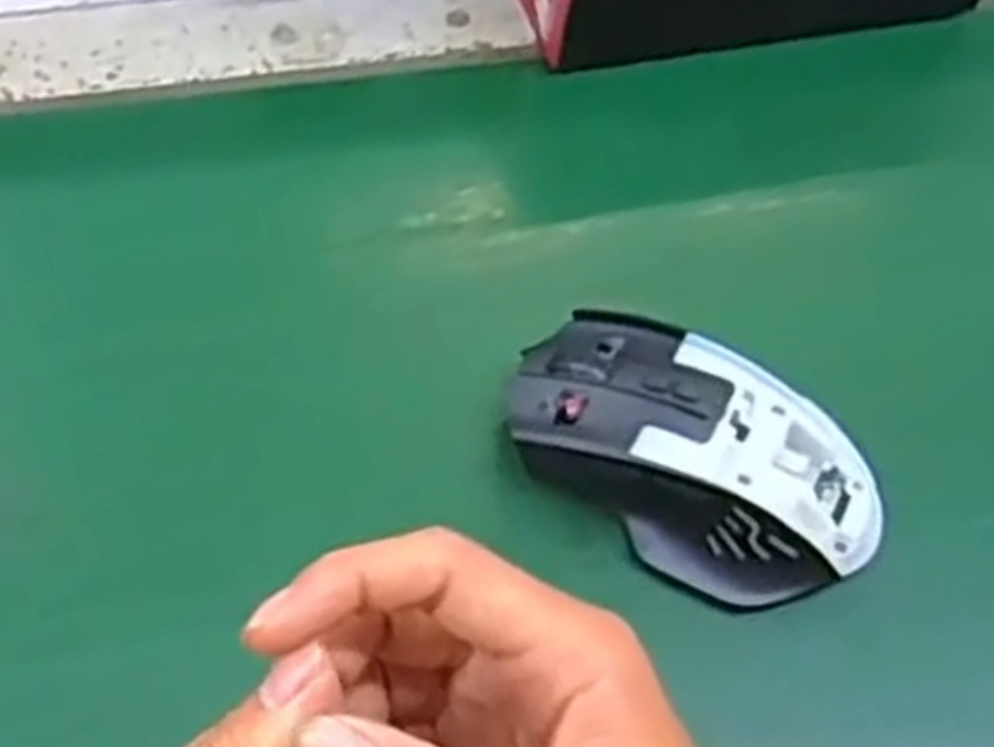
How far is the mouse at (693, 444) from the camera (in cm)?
42.0
